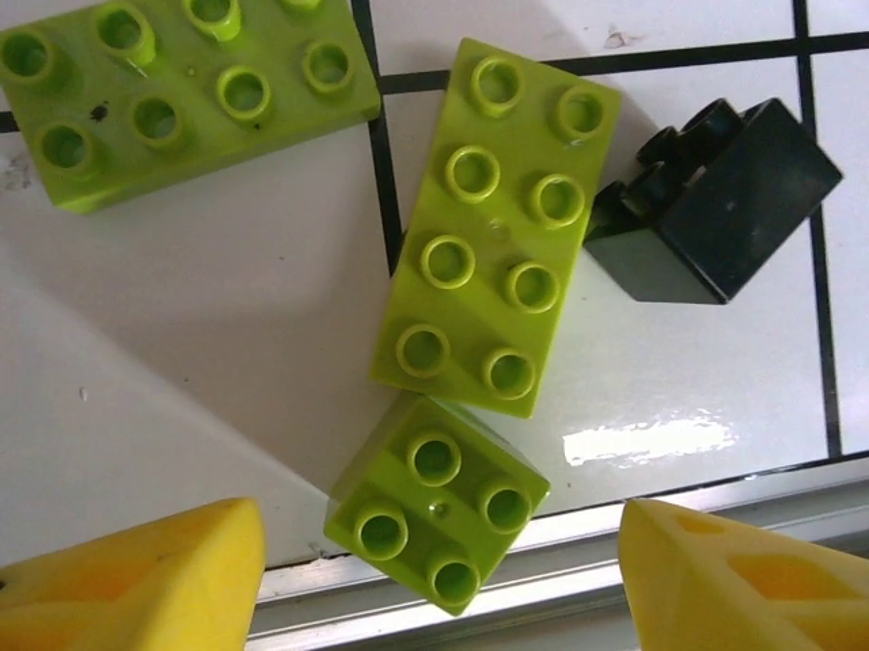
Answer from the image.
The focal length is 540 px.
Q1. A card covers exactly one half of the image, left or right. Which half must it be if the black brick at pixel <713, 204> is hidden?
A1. Right.

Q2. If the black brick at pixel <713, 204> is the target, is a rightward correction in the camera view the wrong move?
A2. No.

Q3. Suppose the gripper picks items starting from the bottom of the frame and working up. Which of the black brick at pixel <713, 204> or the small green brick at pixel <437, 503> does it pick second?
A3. The black brick.

